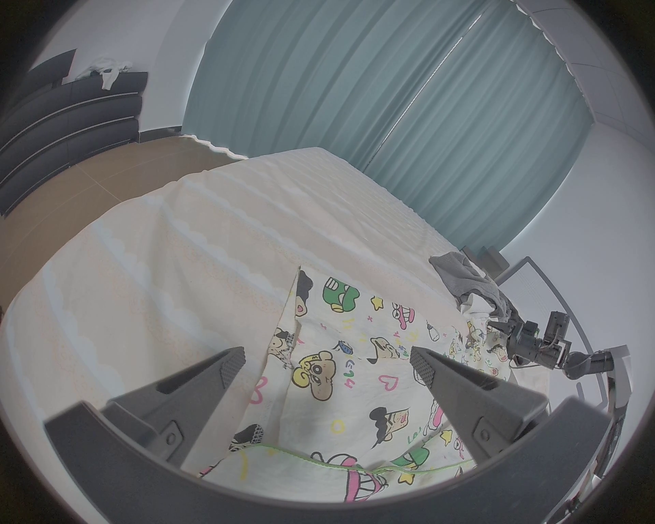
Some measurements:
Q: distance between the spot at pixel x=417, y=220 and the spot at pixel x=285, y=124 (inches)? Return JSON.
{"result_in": 46.3}
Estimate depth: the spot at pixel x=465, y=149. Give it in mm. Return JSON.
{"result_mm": 965}
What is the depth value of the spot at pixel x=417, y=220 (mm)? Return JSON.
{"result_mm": 924}
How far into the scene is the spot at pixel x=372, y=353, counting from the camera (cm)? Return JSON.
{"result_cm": 17.8}
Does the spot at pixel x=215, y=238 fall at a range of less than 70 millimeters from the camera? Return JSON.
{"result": false}
